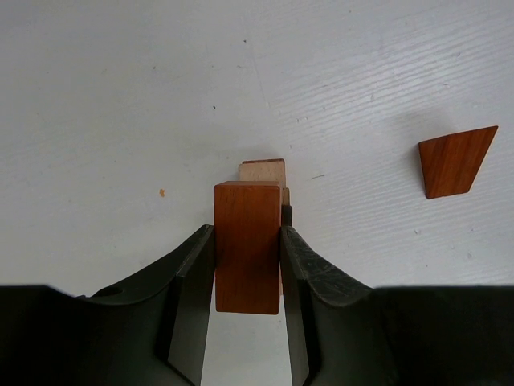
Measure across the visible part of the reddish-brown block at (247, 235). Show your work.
Physical size: about 6.0 cm
Endpoints: (247, 182), (247, 313)
Size in the image = 313 - 182 = 131 px
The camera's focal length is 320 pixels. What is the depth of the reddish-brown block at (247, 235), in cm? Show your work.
Depth = focal length * physical size / size in the image = 320 * 6.0 / 131 = 14.7 cm
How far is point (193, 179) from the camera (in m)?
0.24
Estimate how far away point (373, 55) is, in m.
0.22
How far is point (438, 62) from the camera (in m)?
0.22
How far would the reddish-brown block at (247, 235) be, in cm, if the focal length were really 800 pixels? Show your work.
Depth = focal length * physical size / size in the image = 800 * 6.0 / 131 = 36.6 cm
